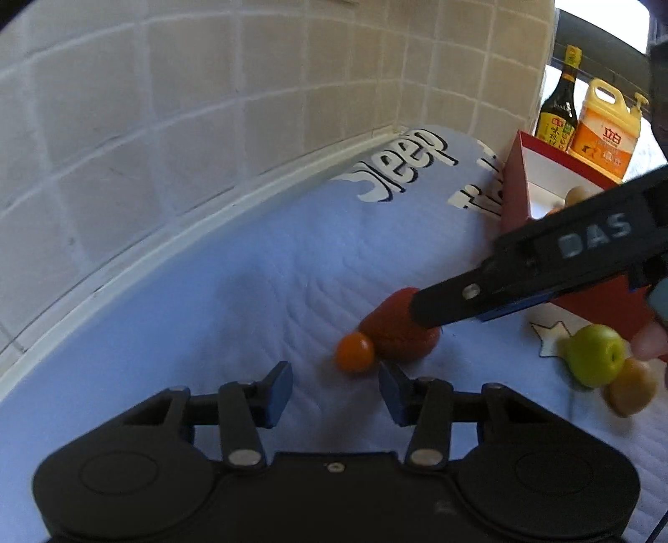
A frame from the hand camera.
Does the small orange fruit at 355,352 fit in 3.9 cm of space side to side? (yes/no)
Yes
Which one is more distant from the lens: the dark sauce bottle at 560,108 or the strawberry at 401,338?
The dark sauce bottle
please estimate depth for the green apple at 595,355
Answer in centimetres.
15 cm
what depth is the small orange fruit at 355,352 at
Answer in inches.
6 in
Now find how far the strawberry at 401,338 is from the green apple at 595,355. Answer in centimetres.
14 cm
